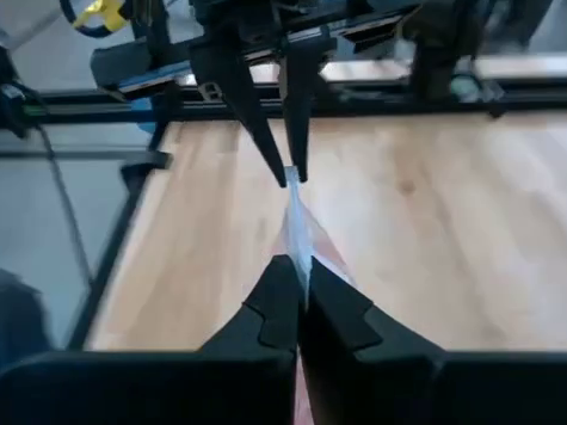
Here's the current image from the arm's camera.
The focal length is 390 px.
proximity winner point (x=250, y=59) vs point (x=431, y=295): point (x=250, y=59)
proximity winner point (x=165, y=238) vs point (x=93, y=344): point (x=93, y=344)
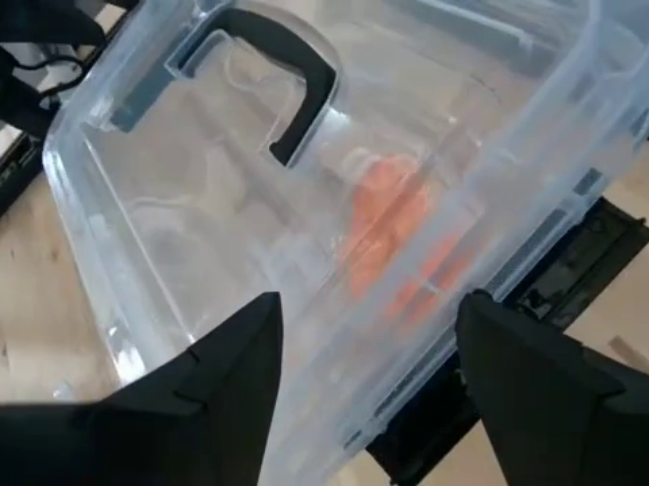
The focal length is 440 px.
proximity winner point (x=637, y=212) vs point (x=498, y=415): point (x=498, y=415)
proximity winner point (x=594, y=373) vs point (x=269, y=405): point (x=594, y=373)
